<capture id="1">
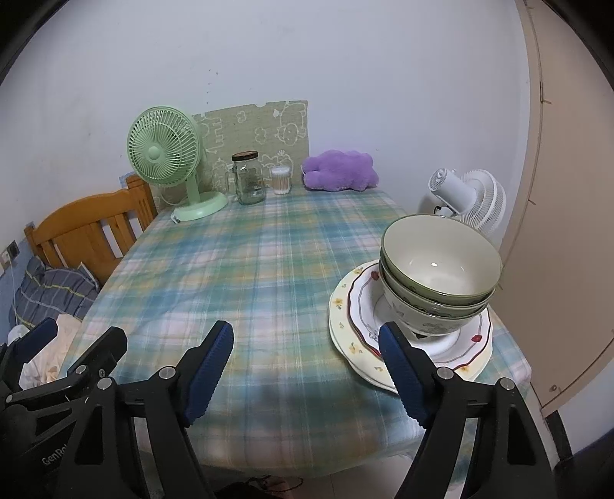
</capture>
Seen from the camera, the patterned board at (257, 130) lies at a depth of 63.2cm.
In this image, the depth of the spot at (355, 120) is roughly 64.3cm.
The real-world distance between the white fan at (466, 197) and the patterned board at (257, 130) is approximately 69.4cm.
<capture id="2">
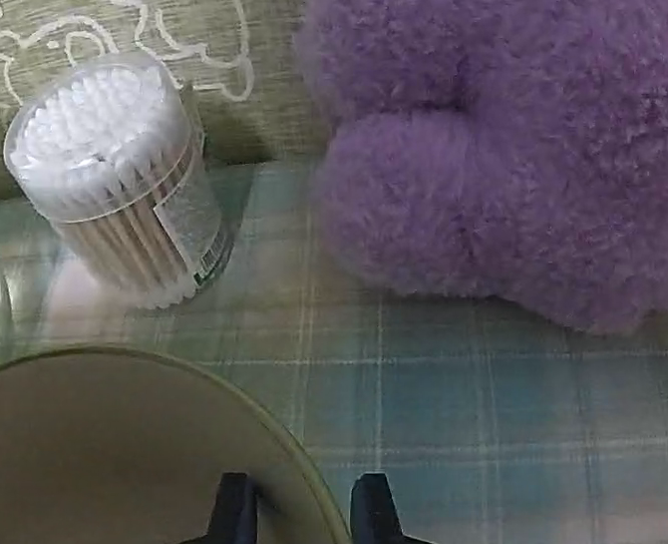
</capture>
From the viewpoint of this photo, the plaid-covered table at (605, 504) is 15.3cm away.
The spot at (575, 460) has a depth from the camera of 16.3cm.
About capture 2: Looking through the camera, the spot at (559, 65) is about 14.7cm away.
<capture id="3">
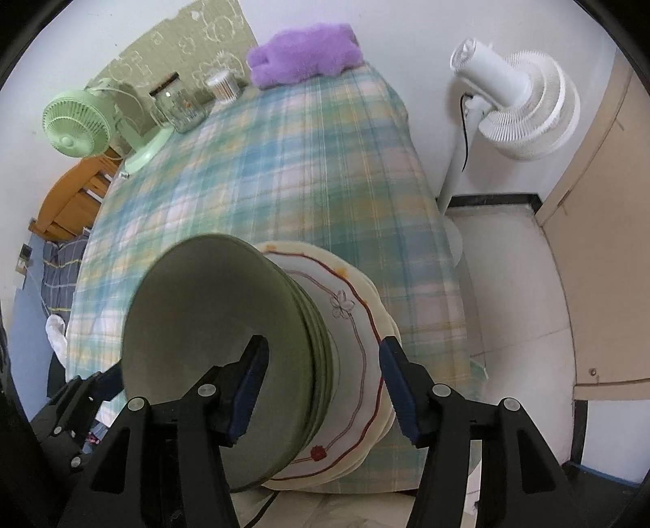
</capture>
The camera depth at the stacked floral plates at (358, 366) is 15.5cm.
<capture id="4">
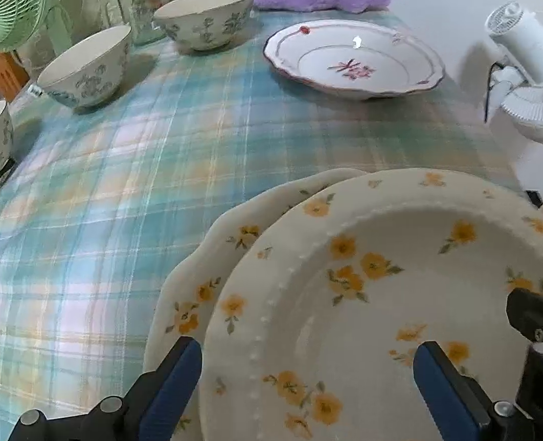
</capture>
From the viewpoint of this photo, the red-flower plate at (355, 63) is 30.1cm away.
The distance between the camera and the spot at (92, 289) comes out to 18.6cm.
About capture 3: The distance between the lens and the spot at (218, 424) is 6.3cm.
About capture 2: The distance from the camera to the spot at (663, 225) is 15.0cm.
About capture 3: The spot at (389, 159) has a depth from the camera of 26.9cm.
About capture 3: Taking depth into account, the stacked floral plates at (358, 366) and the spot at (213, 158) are 38.2cm apart.
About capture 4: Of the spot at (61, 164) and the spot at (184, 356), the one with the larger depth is the spot at (61, 164).
